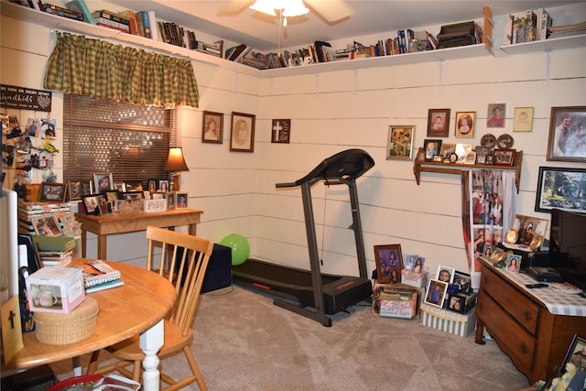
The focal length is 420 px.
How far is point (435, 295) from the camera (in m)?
3.467
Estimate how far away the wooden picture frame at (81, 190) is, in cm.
361.7
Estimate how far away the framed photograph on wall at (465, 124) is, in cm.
366.8
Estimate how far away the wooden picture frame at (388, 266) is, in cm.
392.8
